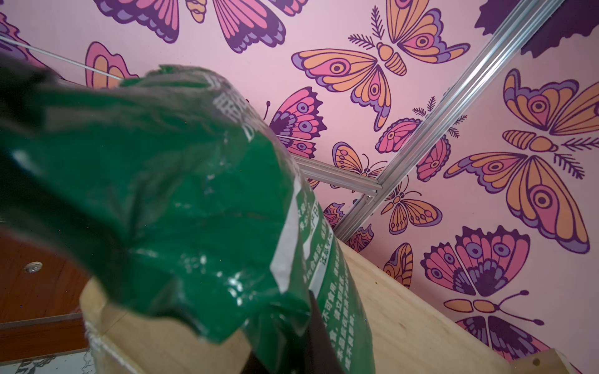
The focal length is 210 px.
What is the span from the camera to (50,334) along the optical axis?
38.8cm

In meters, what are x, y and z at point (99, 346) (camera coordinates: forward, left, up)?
(0.128, 0.119, -0.093)

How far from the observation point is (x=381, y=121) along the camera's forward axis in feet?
1.479

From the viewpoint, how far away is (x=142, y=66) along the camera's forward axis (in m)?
0.324

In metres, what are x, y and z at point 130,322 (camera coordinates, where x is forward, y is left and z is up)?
(0.134, 0.104, -0.082)

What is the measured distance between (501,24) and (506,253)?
1.187 ft

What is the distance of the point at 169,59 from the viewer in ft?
1.063

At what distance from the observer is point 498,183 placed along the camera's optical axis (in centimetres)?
35.3

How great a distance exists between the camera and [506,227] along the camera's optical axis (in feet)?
1.093

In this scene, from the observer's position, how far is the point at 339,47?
35.3 centimetres

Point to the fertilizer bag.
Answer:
(194, 194)

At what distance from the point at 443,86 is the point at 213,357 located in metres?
0.536

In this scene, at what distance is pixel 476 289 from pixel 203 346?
425 millimetres

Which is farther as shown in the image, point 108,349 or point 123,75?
point 123,75

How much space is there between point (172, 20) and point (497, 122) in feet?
1.802

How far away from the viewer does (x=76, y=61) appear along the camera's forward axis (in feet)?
0.997

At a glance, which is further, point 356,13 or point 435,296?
point 435,296

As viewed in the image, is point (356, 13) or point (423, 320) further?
point (356, 13)
